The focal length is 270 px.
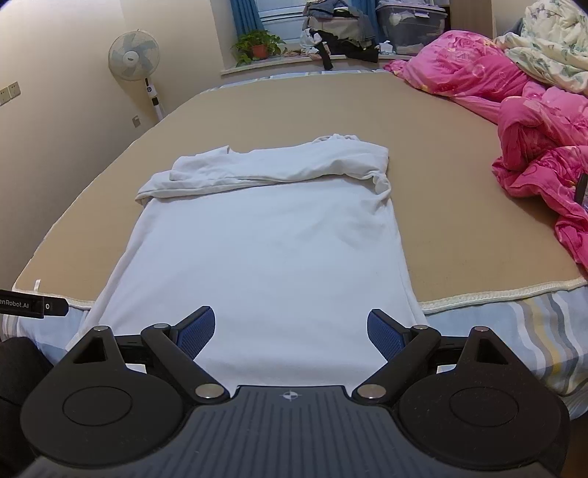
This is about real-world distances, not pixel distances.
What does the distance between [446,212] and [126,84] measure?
7.456 feet

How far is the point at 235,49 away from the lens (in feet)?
6.14

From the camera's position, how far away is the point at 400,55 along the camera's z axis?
157.7 centimetres

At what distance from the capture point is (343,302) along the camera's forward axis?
297 millimetres

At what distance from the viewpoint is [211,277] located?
34.4 cm

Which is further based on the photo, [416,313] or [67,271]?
[67,271]

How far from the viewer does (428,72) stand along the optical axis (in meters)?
0.87

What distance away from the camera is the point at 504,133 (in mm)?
358

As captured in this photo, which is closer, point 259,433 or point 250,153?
point 259,433

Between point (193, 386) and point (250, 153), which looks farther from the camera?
point (250, 153)

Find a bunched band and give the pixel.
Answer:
(279,165)

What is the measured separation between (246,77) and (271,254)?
2017mm

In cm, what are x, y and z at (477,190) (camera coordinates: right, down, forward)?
(35.4, -10.7, 42.8)

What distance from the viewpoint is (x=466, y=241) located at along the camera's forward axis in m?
0.34

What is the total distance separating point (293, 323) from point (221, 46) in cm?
223.0

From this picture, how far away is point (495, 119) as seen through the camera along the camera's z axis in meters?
0.67

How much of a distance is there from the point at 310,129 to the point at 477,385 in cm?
73.3

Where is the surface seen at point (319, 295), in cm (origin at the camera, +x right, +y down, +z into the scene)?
(3.3, 5.4, 30.7)
